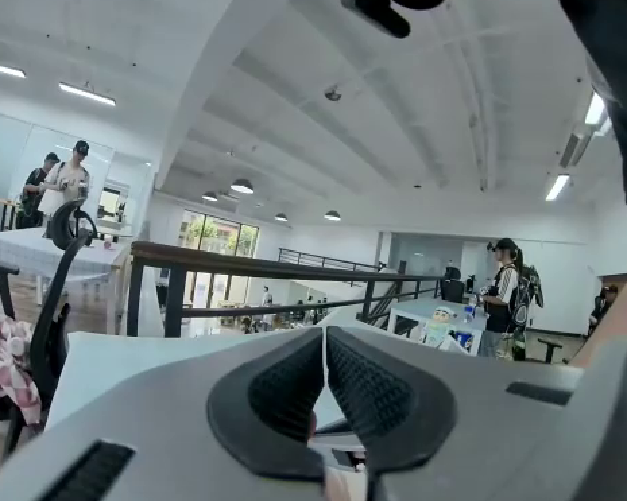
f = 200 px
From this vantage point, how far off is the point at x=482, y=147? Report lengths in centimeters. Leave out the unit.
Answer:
266.4
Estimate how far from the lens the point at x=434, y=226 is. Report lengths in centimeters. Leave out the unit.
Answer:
518.0
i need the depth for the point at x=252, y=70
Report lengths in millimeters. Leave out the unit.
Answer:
2397
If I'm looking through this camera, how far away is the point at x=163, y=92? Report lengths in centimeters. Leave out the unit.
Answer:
280.8
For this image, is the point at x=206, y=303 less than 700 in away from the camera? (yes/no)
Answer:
yes
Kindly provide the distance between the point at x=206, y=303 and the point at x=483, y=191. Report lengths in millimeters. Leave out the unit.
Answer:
9758
